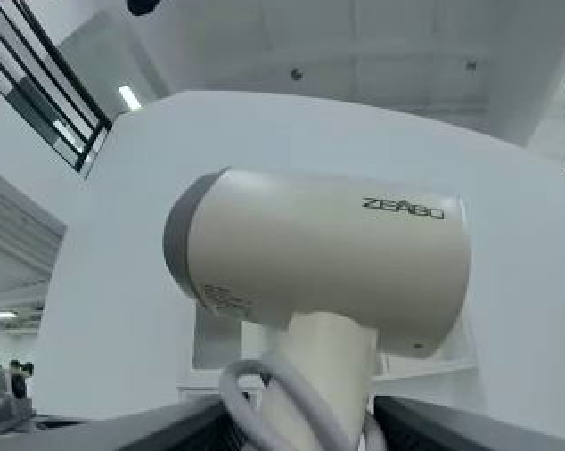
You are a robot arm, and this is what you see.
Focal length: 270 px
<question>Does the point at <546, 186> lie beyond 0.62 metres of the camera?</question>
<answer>yes</answer>
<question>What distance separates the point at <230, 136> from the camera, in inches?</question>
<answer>71 inches</answer>
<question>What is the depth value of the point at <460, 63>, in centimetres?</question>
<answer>390 centimetres</answer>
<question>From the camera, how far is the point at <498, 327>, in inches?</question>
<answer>33 inches</answer>
